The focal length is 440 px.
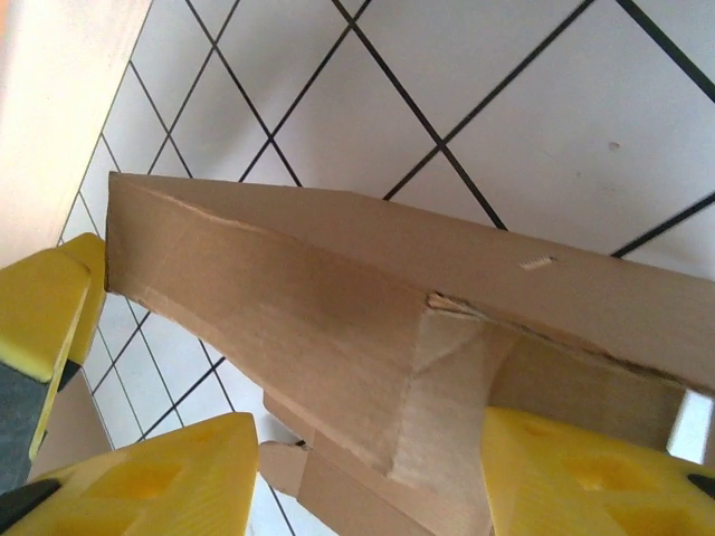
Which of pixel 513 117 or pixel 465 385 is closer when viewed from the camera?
pixel 465 385

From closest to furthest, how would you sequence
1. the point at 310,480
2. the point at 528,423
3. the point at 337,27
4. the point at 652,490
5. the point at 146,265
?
the point at 652,490 < the point at 528,423 < the point at 146,265 < the point at 337,27 < the point at 310,480

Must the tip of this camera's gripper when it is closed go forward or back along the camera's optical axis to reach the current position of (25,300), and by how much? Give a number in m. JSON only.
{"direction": "forward", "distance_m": 0.035}

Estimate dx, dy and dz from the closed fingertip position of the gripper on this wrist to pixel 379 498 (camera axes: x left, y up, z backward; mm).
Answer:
(-13, -122, -211)

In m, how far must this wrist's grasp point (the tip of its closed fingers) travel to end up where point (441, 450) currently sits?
0.017

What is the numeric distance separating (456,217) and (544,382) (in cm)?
17.1

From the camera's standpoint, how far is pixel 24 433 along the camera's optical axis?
0.125 metres

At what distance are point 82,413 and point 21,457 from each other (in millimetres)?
665

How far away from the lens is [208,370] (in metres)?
0.424

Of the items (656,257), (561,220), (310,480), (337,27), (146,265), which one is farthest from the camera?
(310,480)

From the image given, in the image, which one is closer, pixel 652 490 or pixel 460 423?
pixel 652 490

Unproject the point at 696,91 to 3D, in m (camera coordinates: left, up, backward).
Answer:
(-0.137, 0.073, -0.176)

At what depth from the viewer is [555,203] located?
0.704ft

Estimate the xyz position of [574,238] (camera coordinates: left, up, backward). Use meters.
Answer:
(-0.105, 0.017, -0.212)

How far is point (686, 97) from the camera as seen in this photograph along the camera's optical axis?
17.9 centimetres

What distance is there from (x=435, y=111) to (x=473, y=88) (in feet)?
0.078

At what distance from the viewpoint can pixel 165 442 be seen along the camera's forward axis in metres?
0.076

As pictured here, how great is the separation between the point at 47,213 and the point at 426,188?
528mm

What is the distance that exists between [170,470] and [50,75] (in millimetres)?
477

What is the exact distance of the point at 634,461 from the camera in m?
0.067

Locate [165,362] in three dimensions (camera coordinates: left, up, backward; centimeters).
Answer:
(20.6, -9.7, -47.4)

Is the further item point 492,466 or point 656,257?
point 656,257

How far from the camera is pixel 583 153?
20.4 centimetres

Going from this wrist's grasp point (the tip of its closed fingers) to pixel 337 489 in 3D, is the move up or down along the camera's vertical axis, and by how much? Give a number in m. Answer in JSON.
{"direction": "down", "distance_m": 0.128}

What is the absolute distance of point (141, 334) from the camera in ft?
1.640

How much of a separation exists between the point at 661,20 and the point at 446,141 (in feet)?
0.342

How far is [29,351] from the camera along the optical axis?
4.81 inches
